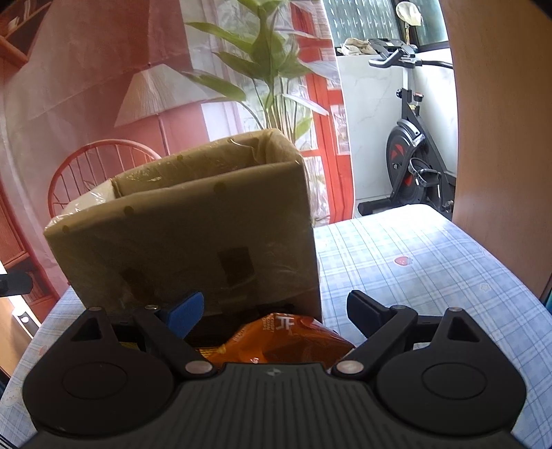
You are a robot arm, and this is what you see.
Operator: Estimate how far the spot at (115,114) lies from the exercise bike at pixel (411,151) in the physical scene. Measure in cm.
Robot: 121.7
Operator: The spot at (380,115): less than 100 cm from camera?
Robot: No.
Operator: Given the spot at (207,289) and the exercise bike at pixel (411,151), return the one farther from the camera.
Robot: exercise bike at pixel (411,151)
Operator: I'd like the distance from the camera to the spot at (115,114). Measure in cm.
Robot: 49.1
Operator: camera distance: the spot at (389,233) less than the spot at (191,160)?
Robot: No.
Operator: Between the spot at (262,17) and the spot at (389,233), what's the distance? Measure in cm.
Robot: 59.5
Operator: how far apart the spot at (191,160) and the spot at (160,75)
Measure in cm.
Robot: 31.0
